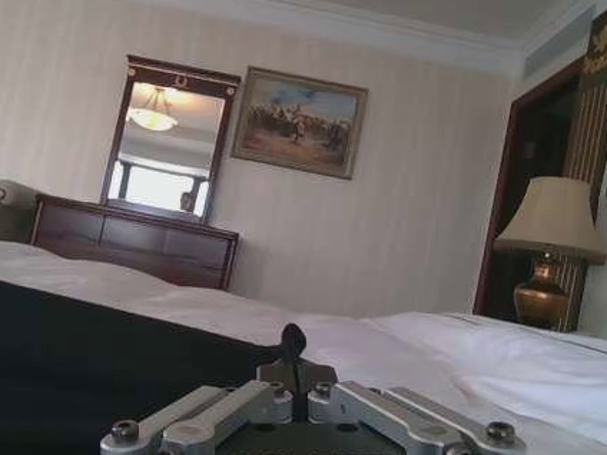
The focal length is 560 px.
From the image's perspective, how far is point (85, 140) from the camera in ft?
11.81

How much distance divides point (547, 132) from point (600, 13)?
2.684ft

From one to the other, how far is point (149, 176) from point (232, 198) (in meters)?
0.56

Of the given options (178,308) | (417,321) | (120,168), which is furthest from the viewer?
(120,168)

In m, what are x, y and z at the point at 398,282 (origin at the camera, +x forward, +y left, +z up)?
(3.705, -0.616, -0.363)

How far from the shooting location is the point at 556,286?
2.39 m

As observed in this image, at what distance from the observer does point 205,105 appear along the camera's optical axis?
11.954 feet

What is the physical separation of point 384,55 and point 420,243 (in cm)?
128.0

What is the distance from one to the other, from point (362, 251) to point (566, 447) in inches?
127.41

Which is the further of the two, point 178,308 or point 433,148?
point 433,148

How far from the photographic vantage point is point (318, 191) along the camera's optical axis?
3708 millimetres

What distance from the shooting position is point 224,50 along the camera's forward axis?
12.211ft

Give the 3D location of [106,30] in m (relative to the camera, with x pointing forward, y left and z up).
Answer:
(3.664, 1.305, 1.305)

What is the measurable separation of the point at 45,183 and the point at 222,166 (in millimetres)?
1164

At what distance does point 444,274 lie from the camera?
3.73 metres

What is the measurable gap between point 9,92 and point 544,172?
11.327ft

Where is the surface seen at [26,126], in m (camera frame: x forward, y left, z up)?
(3.575, 1.818, 0.664)

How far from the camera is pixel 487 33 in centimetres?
378.6

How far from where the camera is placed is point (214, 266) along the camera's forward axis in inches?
123.12

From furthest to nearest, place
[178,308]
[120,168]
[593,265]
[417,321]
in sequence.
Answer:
[120,168]
[593,265]
[417,321]
[178,308]

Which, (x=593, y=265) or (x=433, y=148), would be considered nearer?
(x=593, y=265)

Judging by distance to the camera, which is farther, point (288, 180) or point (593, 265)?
point (288, 180)

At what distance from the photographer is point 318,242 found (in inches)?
145.00
